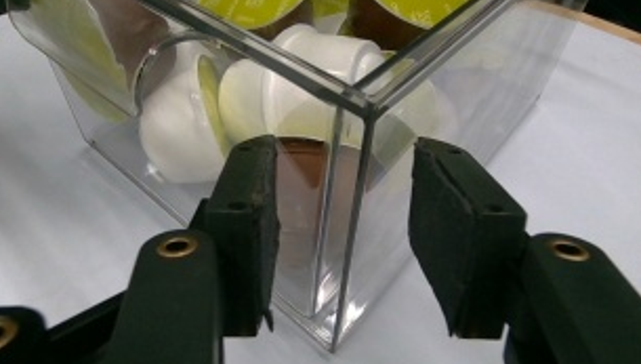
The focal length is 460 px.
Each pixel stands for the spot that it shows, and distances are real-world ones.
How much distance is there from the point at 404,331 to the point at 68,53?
6.09 inches

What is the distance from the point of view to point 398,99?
0.267 ft

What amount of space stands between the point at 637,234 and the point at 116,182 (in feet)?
0.757

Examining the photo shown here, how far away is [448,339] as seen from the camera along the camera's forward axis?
0.548 feet

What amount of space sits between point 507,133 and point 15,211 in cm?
22.7

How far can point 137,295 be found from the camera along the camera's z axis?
0.059 m

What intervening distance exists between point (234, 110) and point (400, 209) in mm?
56

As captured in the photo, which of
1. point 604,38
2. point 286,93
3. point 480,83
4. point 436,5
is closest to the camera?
point 286,93

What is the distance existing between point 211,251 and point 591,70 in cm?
29.0

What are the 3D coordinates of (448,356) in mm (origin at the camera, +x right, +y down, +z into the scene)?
(45, 61, 163)

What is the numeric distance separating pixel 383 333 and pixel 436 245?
0.093m

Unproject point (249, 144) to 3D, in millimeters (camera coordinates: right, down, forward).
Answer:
(-14, -8, 92)

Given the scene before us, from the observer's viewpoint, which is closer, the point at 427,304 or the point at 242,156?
the point at 242,156

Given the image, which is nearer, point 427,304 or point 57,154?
point 427,304

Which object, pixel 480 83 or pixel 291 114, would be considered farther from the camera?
pixel 480 83

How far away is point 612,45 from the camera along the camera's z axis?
0.297 m

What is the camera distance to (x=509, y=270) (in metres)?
0.073

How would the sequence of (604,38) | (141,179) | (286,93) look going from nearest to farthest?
(286,93), (141,179), (604,38)

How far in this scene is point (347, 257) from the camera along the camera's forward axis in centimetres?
10.6

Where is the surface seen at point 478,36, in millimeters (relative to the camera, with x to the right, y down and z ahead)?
(35, -32, 100)

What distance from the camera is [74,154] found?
0.216m

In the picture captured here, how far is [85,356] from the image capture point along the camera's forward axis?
6.2 cm

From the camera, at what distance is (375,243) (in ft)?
0.397
